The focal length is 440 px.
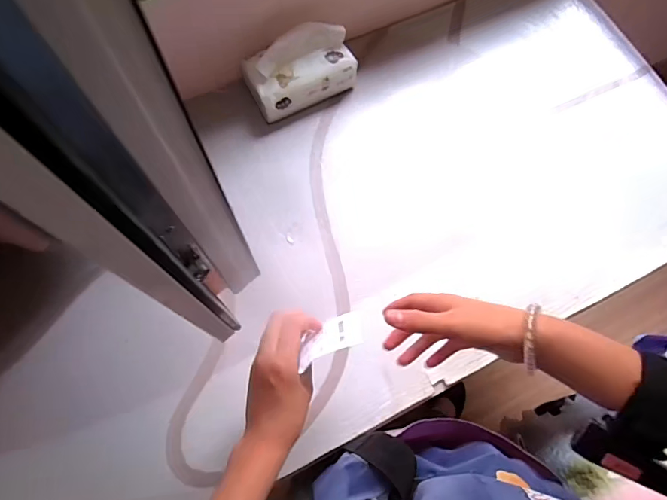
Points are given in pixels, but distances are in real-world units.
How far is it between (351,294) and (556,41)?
572 mm

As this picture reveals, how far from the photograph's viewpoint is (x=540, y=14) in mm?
782

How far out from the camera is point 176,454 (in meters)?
0.524

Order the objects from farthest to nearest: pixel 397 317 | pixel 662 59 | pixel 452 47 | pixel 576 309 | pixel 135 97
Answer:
pixel 662 59
pixel 452 47
pixel 576 309
pixel 397 317
pixel 135 97

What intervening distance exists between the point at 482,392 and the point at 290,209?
935 millimetres

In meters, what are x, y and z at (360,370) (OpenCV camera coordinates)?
(0.035, 0.155, 0.560)

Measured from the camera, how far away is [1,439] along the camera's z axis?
0.692 m

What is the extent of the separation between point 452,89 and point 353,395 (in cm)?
52.7

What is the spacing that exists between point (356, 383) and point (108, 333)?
475mm

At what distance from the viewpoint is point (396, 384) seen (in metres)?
0.557

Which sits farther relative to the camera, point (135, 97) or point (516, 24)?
point (516, 24)

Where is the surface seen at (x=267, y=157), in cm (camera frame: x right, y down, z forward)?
(-10.0, -14.1, 66.0)

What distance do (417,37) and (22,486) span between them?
994 mm

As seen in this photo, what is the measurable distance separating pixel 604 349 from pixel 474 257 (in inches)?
12.83

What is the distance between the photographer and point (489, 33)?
2.520 feet

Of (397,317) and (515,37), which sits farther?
(515,37)

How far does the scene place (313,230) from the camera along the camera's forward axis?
63.0cm

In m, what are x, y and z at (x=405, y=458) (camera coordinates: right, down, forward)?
(0.059, 0.170, 0.356)

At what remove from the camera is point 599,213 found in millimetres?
664

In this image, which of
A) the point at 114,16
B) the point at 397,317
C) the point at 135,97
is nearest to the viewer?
the point at 114,16

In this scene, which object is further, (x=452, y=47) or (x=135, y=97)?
(x=452, y=47)

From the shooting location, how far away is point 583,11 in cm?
77.1

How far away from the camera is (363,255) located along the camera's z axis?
62.9 cm
